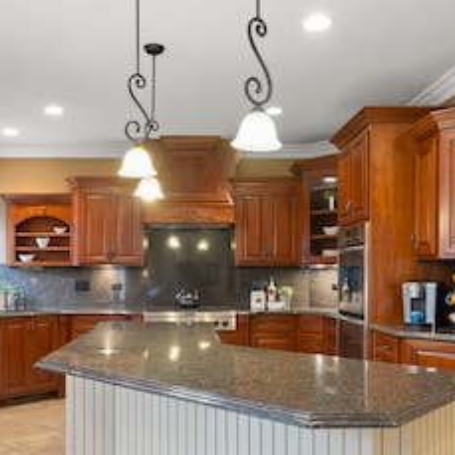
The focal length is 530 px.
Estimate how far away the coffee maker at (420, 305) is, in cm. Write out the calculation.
Endpoints: (420, 281), (420, 327)
True size ≈ 33.4 cm
Size in the image = 327 − 281 = 46 px
Distance = focal length × true size ÷ size in the image = 530 × 33.4 ÷ 46 = 384.8 cm
